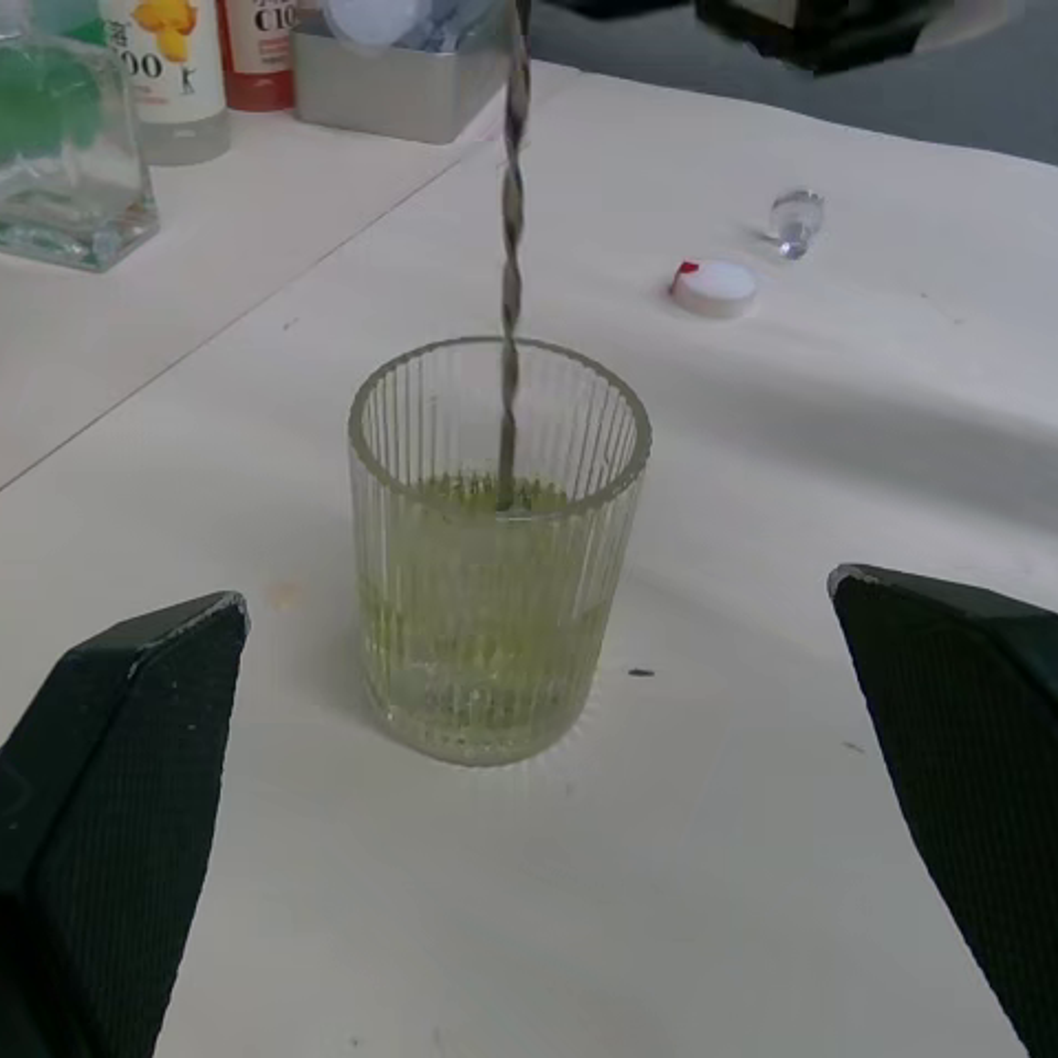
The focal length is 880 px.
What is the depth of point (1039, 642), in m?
0.07
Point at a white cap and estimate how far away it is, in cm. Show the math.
Pixel: (708, 287)
Edge pixels: (671, 288), (757, 288)
Size in the image = 757 - 671 = 86 px
Physical size ~ 4.0 cm
Depth = focal length * physical size / size in the image = 880 * 4.0 / 86 = 40.9 cm
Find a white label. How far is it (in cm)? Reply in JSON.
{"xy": [164, 42], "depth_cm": 45.7}
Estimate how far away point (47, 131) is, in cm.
37.6
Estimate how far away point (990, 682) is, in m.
0.07
